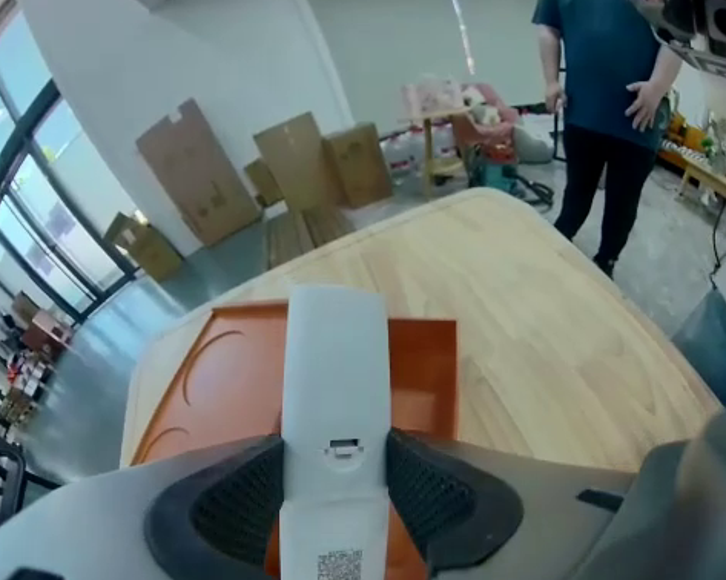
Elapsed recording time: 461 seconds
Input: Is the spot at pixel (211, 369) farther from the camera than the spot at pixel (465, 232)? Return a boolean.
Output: False
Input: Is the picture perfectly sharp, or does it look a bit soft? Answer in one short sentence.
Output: The picture looks a bit soft, especially in the background.
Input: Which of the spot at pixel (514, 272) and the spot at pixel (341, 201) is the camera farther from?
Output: The spot at pixel (341, 201)
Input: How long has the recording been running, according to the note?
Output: 461 seconds
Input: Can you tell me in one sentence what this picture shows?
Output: A gripper holds a white device over an orange-brown tray on a light wooden table, with a person standing nearby and cardboard boxes against the wall of a bright room.
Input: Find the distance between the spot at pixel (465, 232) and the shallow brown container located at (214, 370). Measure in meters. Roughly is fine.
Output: Approximately 0.39 m
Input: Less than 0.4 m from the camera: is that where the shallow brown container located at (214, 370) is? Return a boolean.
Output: True
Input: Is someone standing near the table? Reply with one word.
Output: Yes
